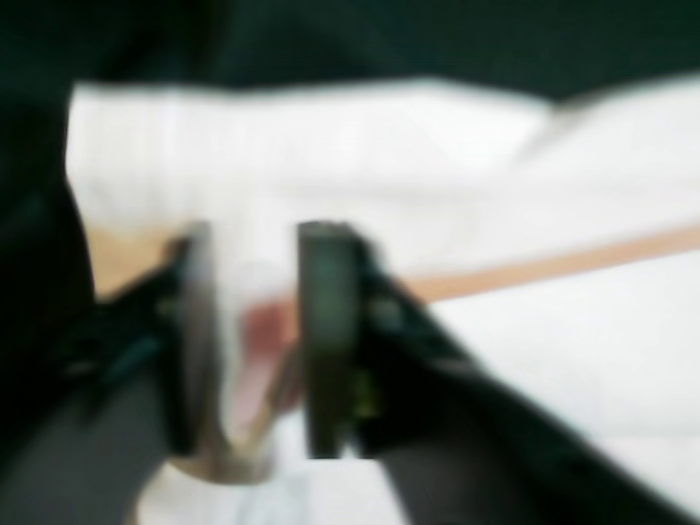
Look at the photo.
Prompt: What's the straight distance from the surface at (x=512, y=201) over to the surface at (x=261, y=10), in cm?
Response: 8.6

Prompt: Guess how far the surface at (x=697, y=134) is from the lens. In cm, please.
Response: 16.1

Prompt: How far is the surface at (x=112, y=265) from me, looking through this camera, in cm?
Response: 14.5

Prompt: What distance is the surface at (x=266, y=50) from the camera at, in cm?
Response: 15.7

